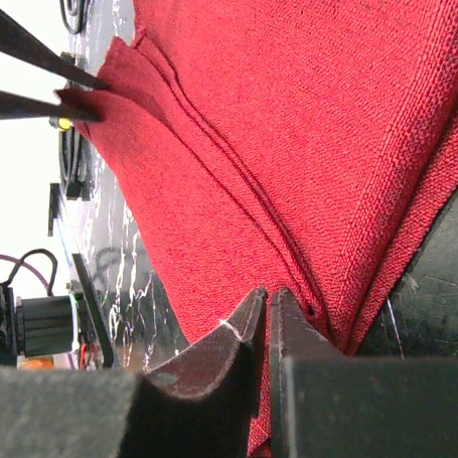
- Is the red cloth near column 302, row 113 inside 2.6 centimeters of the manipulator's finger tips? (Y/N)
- N
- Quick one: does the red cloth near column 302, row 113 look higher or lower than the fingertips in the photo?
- higher
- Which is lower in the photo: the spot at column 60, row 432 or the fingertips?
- the spot at column 60, row 432
